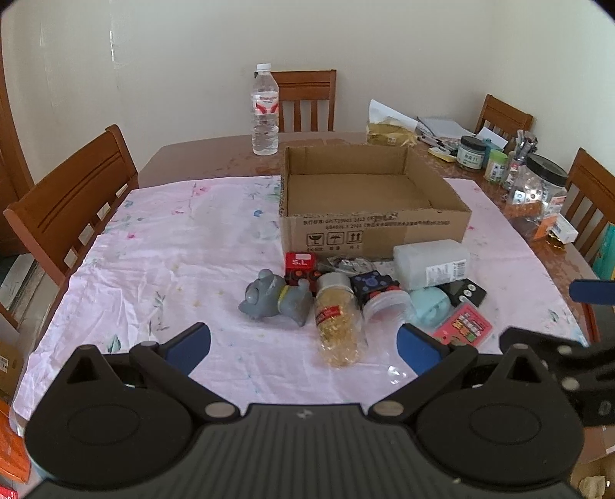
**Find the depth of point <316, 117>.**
1.290 metres

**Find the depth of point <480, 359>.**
0.081 metres

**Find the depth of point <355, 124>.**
1.385 metres

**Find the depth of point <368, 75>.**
1.204 metres

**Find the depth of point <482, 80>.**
1.191 metres

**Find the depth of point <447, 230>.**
0.343 metres

